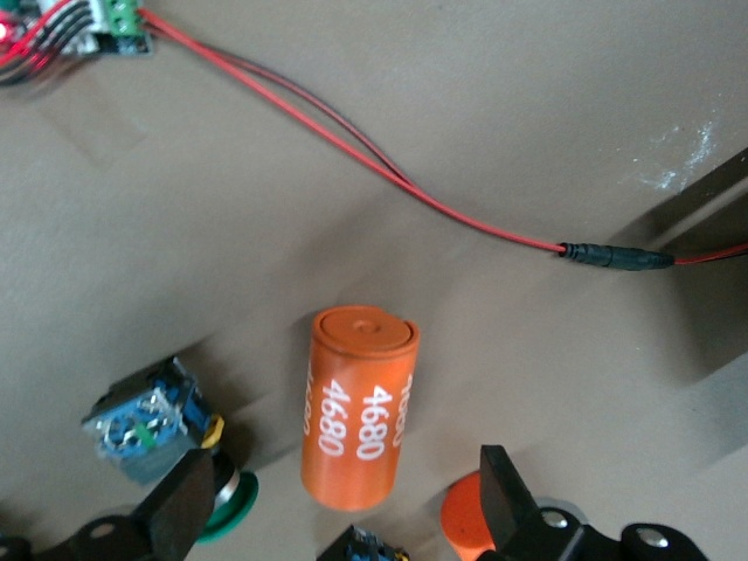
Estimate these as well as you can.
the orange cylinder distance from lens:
176 millimetres.
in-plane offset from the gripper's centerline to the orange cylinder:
3 millimetres right, 13 millimetres up.
